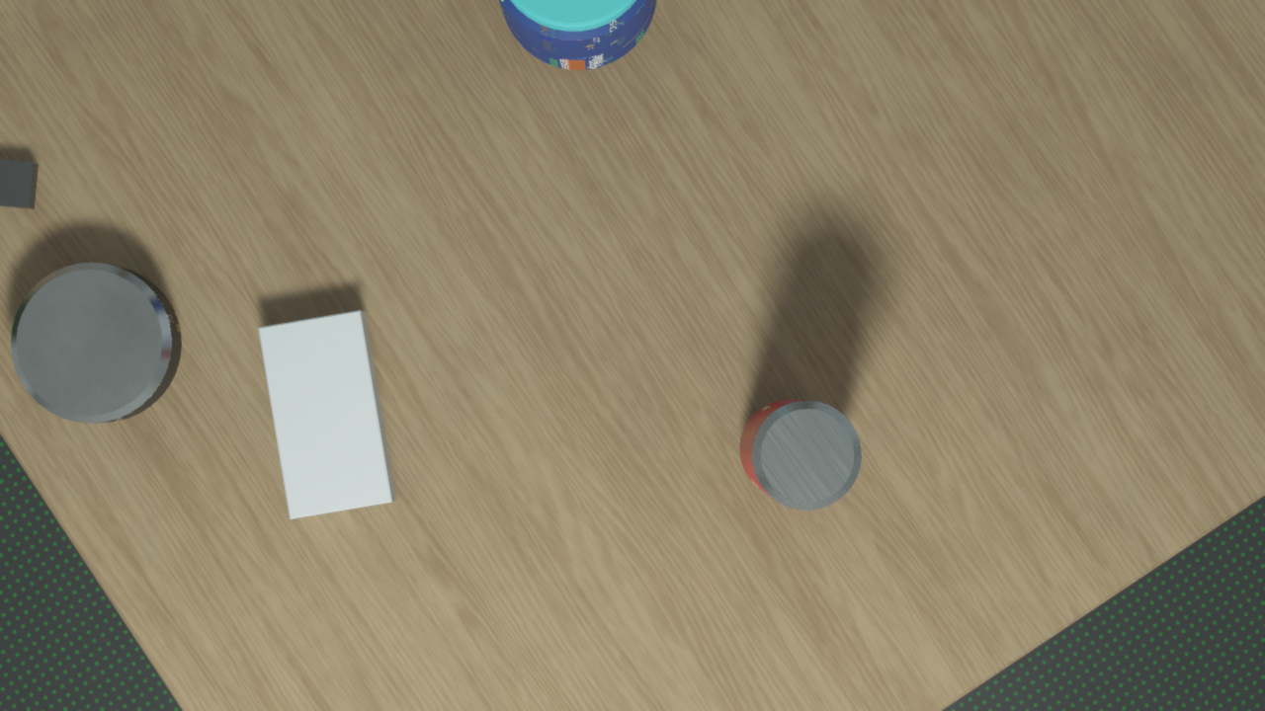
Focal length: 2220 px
- Between the box at (327, 414) and the can at (801, 453), how far is it? Answer in inches.
= 11
- How far does the camera sit from the can at (801, 453)? Answer in inches.
= 42
- What's the z-distance of the spot at pixel (1133, 319) from the camera? Answer in inches.
= 47
